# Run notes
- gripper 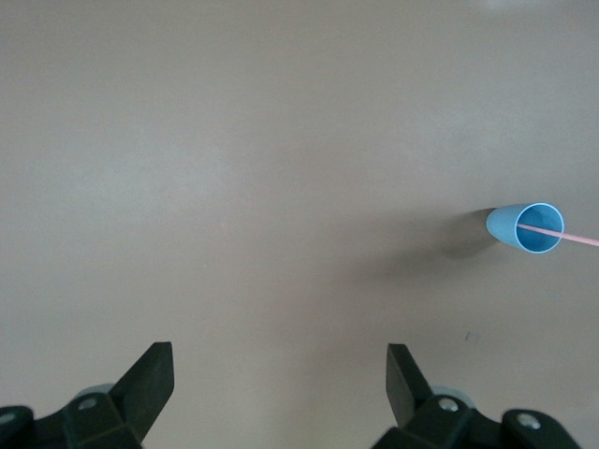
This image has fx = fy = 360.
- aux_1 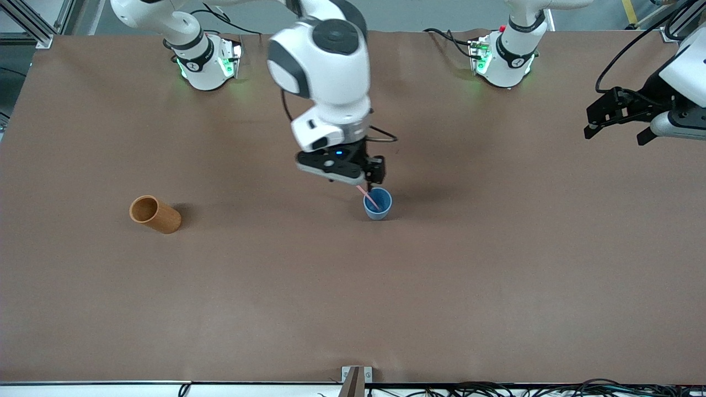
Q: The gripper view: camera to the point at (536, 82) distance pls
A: That's 63.1 cm.
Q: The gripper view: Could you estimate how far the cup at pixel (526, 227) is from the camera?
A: It's about 59.4 cm away.
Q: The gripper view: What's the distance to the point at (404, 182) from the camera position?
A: Somewhere near 63.9 cm.
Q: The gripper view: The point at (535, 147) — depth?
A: The depth is 64.3 cm.
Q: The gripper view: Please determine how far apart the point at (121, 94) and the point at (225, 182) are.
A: roughly 22.5 cm
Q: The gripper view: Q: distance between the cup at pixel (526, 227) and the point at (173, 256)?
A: Just about 59.9 cm.
